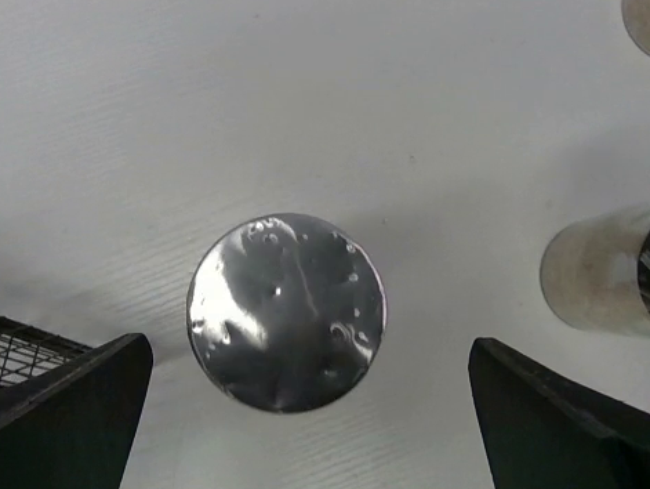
Please report the distance between the lens and the lid at (x=286, y=312).
=> Approx. 5.7 inches
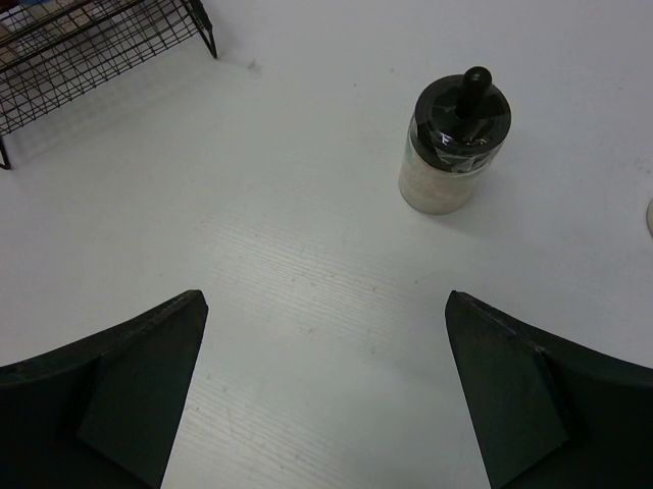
Please report the distance between the lens and the spot at pixel (x=282, y=368).
=> Approx. 13.0 inches
